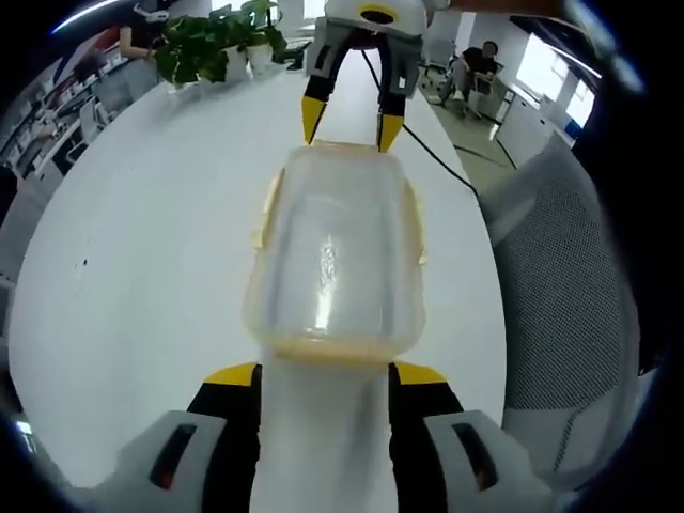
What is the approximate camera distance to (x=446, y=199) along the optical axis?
27.5cm

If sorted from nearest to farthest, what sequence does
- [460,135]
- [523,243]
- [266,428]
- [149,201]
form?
[266,428] < [523,243] < [149,201] < [460,135]

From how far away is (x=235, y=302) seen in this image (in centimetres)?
19.4

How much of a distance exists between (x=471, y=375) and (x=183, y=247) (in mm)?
338

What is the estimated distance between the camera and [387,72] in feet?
0.473

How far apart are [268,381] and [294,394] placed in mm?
24

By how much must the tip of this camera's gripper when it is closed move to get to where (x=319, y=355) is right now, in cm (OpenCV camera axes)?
(-0.9, 2.8, 4.9)

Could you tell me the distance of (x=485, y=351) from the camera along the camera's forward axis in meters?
0.183

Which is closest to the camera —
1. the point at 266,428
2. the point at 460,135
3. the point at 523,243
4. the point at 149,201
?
the point at 266,428

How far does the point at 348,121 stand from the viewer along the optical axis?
1.148 ft

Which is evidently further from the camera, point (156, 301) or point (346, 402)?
point (156, 301)

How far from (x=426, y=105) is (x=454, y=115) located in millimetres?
2617

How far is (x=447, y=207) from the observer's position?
0.268m

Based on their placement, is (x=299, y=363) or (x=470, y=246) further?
(x=470, y=246)

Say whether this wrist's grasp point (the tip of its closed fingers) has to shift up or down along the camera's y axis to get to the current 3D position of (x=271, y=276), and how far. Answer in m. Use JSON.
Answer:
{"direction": "up", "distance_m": 0.034}

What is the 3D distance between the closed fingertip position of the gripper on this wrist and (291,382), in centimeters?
7.4

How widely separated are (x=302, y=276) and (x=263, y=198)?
0.376 feet

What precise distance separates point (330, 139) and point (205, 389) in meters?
0.348

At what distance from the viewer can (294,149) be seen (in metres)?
0.300

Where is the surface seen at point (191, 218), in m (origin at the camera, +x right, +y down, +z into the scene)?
(-0.173, -0.049, 0.235)

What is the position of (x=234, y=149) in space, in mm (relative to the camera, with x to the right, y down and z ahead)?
(-154, -171, 299)

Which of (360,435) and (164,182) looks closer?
(360,435)

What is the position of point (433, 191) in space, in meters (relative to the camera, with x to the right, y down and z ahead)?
(0.137, -0.092, 0.279)

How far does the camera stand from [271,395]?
0.522 feet

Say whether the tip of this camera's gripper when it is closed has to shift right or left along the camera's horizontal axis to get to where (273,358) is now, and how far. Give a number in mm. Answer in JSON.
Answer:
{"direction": "left", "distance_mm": 49}

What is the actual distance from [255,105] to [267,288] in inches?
16.08

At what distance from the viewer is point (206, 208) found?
0.243 metres
